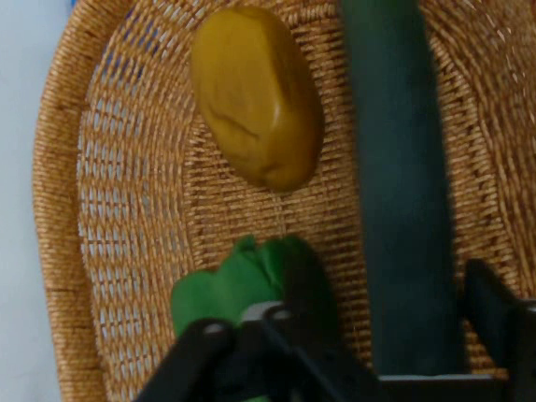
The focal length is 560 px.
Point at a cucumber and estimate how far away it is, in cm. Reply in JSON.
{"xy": [417, 338], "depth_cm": 17.6}
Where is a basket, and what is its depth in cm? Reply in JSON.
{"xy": [141, 205], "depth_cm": 33.6}
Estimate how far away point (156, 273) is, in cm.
33.3
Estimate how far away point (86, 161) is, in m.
0.319
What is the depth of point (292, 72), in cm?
26.4
